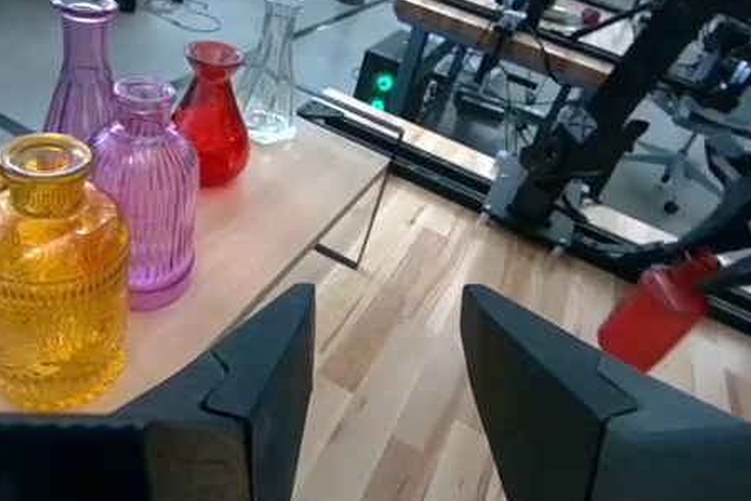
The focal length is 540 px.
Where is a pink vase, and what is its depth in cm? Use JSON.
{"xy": [146, 171], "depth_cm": 27.6}
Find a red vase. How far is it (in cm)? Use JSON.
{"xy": [207, 119], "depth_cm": 40.7}
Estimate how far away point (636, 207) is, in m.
2.782
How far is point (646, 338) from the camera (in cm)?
48.0
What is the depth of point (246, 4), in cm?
395.7
